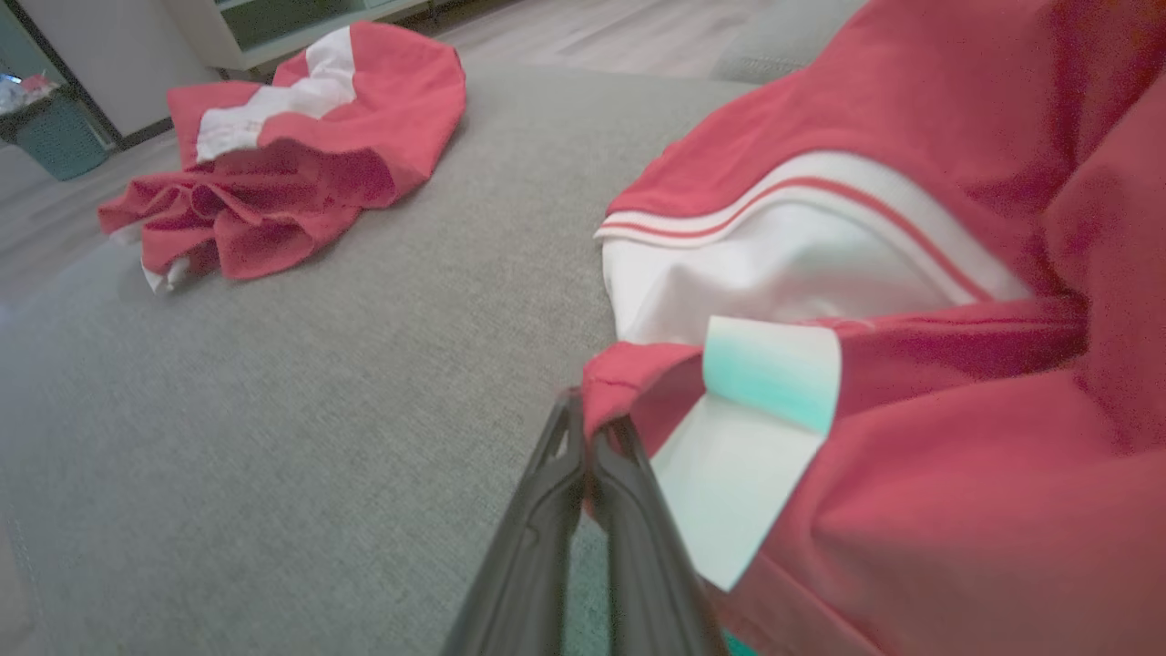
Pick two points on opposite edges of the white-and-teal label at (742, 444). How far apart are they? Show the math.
Actual size ≈ 2.5 cm
Endpoints: (683, 420), (803, 470)
Size in the image = √((803 - 683)² + (470 - 420)²) = 130 px
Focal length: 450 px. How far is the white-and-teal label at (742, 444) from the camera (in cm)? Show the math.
Distance = focal length · actual size / size in the image = 450 · 2.5 / 130 = 8.7 cm
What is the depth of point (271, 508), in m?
0.139
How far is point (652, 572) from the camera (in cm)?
6.0
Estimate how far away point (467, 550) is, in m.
0.119
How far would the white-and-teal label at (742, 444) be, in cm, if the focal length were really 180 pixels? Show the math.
Distance = focal length · actual size / size in the image = 180 · 2.5 / 130 = 3.5 cm
